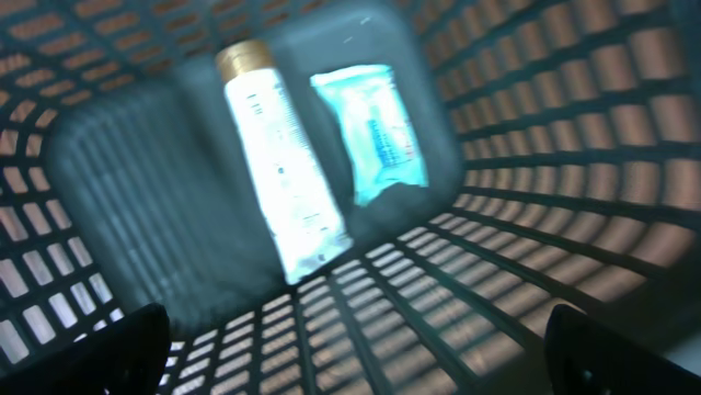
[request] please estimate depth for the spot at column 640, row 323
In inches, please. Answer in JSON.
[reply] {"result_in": 6.2}
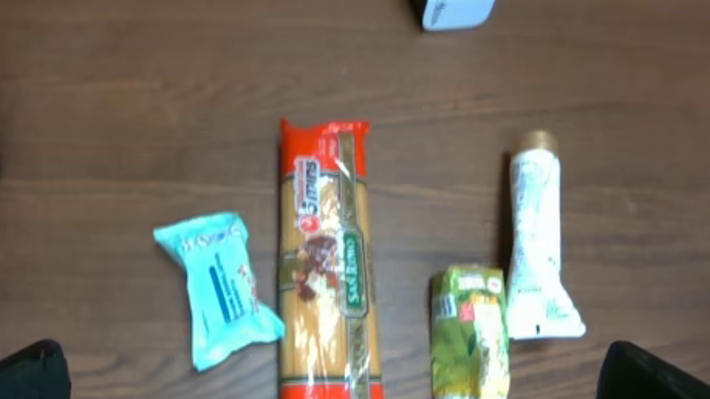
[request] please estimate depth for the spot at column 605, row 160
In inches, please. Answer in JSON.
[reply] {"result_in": 22.9}
